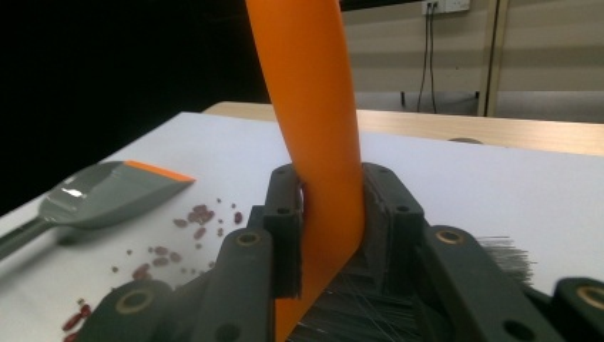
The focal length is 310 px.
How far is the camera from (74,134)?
905 mm

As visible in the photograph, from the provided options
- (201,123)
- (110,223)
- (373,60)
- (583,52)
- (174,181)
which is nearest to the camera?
(110,223)

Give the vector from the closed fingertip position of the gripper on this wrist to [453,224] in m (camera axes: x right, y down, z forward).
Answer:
(0.122, 0.040, 0.152)

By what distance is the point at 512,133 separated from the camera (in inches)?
15.08

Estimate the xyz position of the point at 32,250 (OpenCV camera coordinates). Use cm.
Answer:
(-32.6, 9.7, 37.2)

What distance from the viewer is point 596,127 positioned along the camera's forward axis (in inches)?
14.05

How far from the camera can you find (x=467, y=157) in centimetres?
33.1

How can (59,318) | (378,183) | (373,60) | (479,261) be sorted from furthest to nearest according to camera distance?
(373,60) → (59,318) → (378,183) → (479,261)

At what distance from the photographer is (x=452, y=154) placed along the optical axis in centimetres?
34.2

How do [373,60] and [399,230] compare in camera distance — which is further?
[373,60]

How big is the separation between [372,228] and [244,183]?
1.040 feet

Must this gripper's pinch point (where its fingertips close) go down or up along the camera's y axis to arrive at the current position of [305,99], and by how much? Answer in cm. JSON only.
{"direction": "up", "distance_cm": 2.4}

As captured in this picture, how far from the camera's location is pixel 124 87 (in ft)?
3.26

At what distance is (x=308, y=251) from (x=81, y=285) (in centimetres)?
31.8

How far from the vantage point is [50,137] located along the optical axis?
862 millimetres

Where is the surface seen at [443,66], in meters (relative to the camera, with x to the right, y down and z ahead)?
(0.614, -0.448, 1.328)

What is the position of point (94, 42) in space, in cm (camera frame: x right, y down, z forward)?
(-62.1, -38.5, 92.2)

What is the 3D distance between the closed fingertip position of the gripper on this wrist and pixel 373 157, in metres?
0.27

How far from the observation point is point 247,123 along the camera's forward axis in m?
0.54

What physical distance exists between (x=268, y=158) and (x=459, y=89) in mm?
1236

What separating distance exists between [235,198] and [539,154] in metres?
0.33

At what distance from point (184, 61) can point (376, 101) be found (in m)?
1.26

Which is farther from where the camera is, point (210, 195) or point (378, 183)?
point (210, 195)

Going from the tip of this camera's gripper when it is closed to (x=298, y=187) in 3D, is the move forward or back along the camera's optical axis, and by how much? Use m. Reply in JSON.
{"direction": "back", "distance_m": 0.027}

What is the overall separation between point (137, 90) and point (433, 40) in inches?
45.74

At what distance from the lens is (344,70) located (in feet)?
0.25
